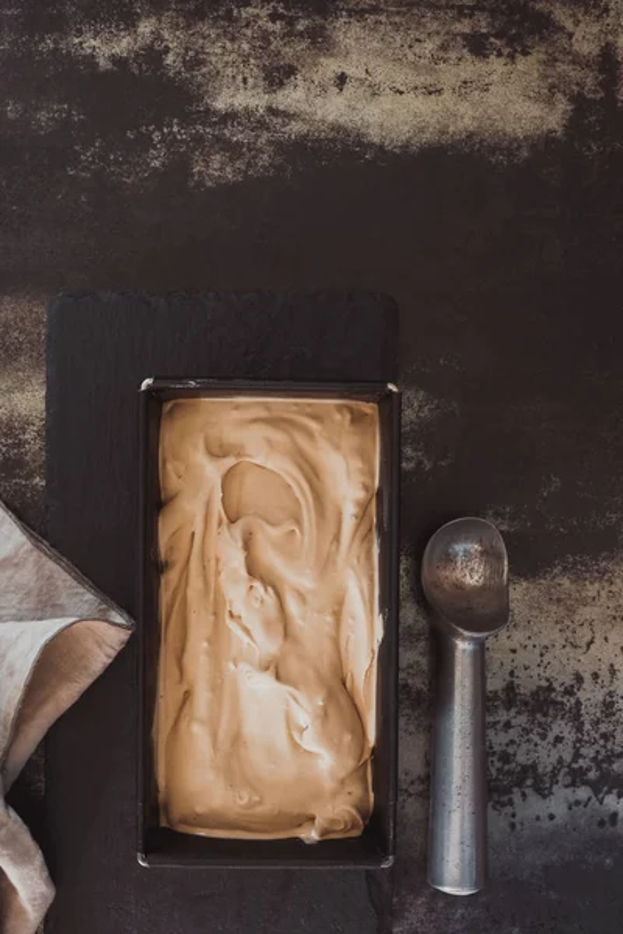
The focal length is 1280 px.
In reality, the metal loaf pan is 12 cm wide.
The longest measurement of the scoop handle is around 13 cm.
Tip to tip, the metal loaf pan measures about 22 cm.
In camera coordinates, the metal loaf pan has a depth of 59 cm.
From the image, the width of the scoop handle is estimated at 3 cm.
